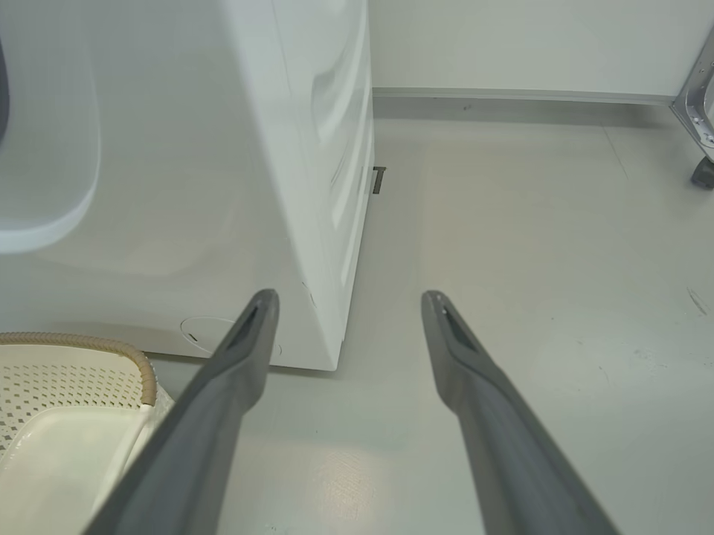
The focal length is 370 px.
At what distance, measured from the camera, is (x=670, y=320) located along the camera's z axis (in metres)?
0.456

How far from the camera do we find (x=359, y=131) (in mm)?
467

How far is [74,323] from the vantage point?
15.00 inches

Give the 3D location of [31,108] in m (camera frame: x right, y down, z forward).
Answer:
(-0.189, -0.093, 0.194)

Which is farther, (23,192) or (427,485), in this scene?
(427,485)

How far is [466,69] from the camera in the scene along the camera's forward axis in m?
0.669

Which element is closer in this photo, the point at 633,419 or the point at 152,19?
the point at 152,19

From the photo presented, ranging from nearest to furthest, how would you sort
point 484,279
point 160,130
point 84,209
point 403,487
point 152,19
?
point 152,19 < point 160,130 < point 84,209 < point 403,487 < point 484,279

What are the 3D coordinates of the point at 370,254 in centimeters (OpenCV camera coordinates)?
(2.0, -1.9, 54.4)

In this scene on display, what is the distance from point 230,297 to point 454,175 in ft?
1.592

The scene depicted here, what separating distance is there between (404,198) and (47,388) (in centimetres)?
55.1

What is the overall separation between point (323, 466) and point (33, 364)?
314 millimetres

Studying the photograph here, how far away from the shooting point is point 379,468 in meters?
0.364

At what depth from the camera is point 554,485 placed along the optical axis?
58 millimetres

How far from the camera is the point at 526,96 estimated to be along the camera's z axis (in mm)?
697

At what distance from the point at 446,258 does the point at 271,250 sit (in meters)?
0.343

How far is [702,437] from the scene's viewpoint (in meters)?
0.370

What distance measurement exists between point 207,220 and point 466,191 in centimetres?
49.5

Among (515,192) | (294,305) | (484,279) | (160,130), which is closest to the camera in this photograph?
(160,130)

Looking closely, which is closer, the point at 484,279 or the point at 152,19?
the point at 152,19

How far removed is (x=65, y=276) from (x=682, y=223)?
2.582ft

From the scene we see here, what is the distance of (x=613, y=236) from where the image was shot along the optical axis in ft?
1.796

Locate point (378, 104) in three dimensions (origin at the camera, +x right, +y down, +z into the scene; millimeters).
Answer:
(47, -367, 820)
